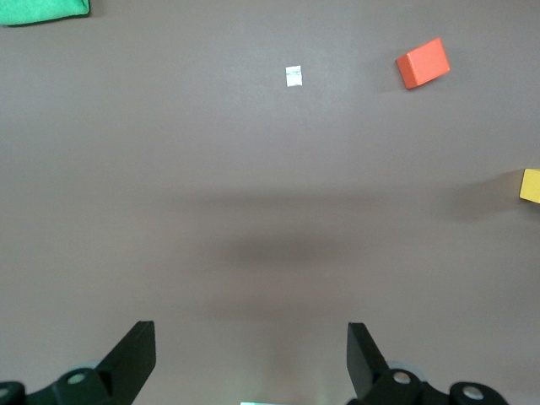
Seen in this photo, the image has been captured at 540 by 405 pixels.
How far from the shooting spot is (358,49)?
50.1 cm

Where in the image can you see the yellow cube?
(530, 186)

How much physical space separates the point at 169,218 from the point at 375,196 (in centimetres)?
36.6

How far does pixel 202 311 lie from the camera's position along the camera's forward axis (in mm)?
641

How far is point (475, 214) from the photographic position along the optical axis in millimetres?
561

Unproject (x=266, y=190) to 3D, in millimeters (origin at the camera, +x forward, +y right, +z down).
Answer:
(568, -11, -28)

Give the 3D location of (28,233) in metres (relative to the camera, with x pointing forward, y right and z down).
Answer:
(0.615, -0.464, 0.052)

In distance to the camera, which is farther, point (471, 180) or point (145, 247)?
point (145, 247)

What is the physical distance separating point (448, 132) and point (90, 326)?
767mm

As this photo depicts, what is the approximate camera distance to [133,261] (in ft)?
2.033

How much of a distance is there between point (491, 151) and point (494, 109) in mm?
67

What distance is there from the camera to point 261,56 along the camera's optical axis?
1.675 ft

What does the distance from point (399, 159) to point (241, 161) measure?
26.4 cm

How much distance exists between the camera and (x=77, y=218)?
1.974 feet

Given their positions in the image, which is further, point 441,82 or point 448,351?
point 448,351

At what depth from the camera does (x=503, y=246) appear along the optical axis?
574 millimetres

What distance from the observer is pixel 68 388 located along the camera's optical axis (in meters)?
0.099

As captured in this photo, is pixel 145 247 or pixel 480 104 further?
pixel 145 247
